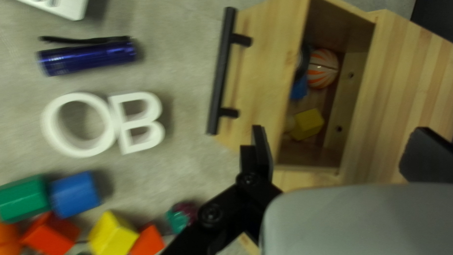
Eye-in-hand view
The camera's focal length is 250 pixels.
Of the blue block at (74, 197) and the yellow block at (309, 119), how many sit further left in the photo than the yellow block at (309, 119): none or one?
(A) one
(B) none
A
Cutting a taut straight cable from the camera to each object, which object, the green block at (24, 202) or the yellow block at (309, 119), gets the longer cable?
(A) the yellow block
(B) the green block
A
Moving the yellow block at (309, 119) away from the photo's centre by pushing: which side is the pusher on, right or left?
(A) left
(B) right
A
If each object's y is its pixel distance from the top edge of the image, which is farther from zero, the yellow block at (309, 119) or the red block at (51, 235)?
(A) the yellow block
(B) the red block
B
